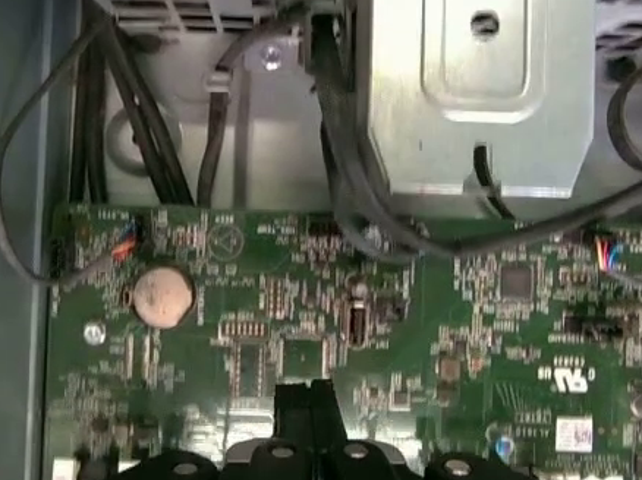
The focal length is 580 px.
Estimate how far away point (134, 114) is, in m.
0.211
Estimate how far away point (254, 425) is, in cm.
20.0
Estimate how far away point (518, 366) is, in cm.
20.2
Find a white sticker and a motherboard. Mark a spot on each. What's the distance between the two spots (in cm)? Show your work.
White sticker: at (573, 429), depth ≈ 20.2 cm
Motherboard: at (515, 356), depth ≈ 20.3 cm
Difference across the image ≈ 3.3 cm
Depth difference = 20.3 - 20.2 = 0.1 cm
Straight-line distance = √(difference across the image² + depth difference²) = √(3.3² + 0.1²) = 3.3 cm
